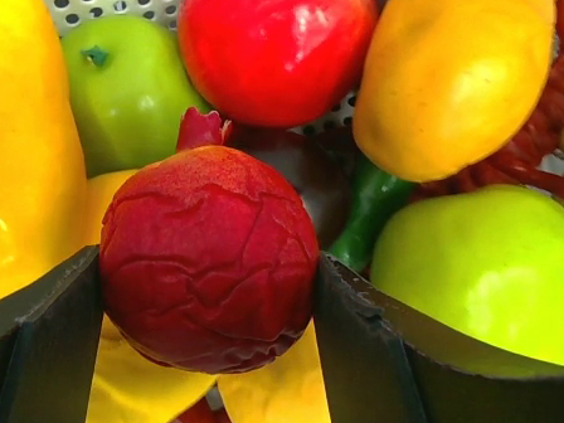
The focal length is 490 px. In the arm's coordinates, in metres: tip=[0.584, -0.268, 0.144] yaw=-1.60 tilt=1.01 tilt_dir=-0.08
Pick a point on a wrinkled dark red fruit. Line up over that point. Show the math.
Wrinkled dark red fruit: at (209, 258)
Going straight down, the gripper lands at: (210, 263)
Error right in the image ≈ -0.003 m
Error up in the image ≈ 0.001 m
Image right, in the arm's axes = (cos(yaw), sin(yaw)) = (cos(-1.60), sin(-1.60)) = (-0.029, -1.000)
Image up, in the arm's axes = (-sin(yaw), cos(yaw)) = (1.000, -0.029)
Move = error right * image right + error up * image up = -0.003 * (-0.029, -1.000) + 0.001 * (1.000, -0.029) = (0.001, 0.003) m
Goal = tip + move = (0.584, -0.268) + (0.001, 0.003) = (0.585, -0.265) m
Length of the move = sqrt(0.001^2 + 0.003^2) = 0.003 m
Lined up to begin with (within 0.02 m)? 0.003 < 0.02, so yes
